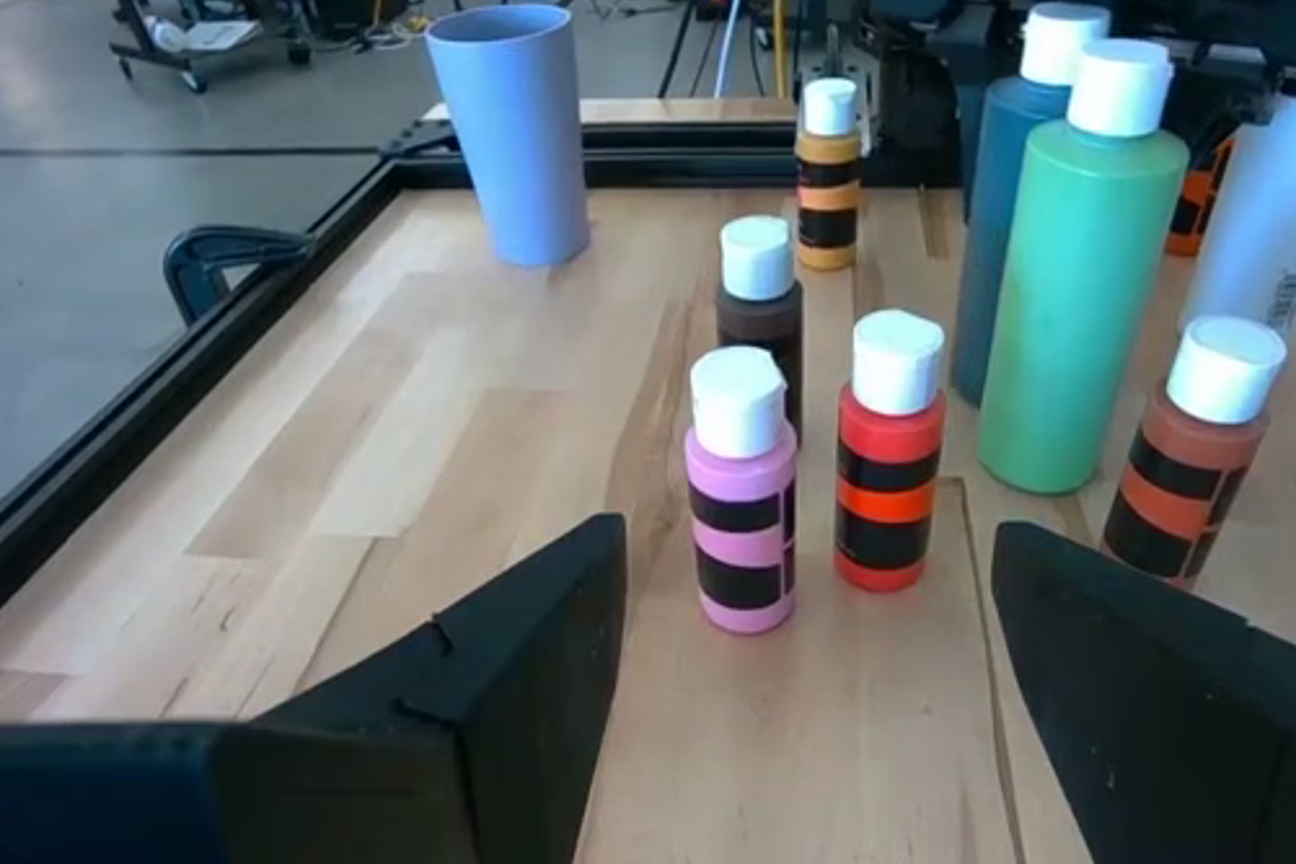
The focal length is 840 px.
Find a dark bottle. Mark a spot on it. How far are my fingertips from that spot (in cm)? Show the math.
Where the fingertips would meet: pixel (814, 552), depth ≈ 11.0 cm
Dark bottle: pixel (761, 296), depth ≈ 30.8 cm
Ahead = object depth - fingertip depth = 30.8 - 11.0 = 19.8 cm
Right of the fingertips ≈ -0.1 cm
Down from the fingertips ≈ -5.9 cm
Total distance = √(ahead² + right² + down²) = √(19.8² + (-0.1)² + (-5.9)²) = 20.7 cm
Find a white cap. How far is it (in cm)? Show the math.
Location: (898, 337)
Edges: (894, 415), (900, 312)
Apparent size = √((900 - 894)² + (415 - 312)²) = 103 px
Real size ≈ 3.1 cm
Distance from the camera = focal length × real size / apparent size = 840 × 3.1 / 103 = 25.3 cm
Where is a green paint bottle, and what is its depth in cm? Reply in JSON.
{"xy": [1105, 164], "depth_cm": 25.4}
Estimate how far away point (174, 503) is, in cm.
34.9
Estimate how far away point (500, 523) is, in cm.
33.2
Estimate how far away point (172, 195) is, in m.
2.61
